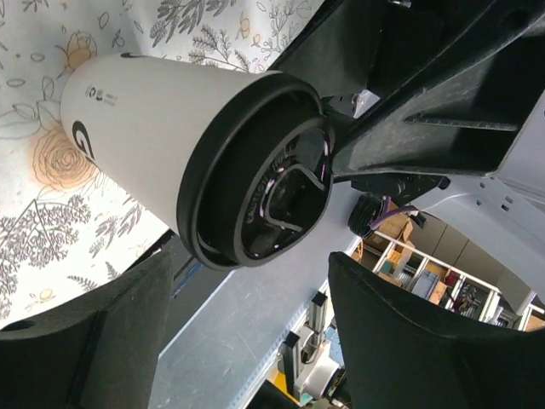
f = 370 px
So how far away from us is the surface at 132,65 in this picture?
170 mm
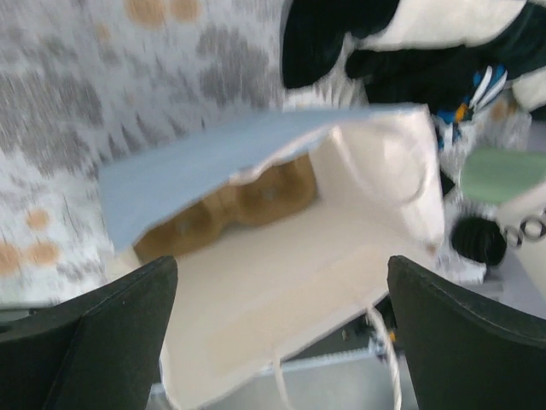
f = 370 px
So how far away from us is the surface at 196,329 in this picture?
262 mm
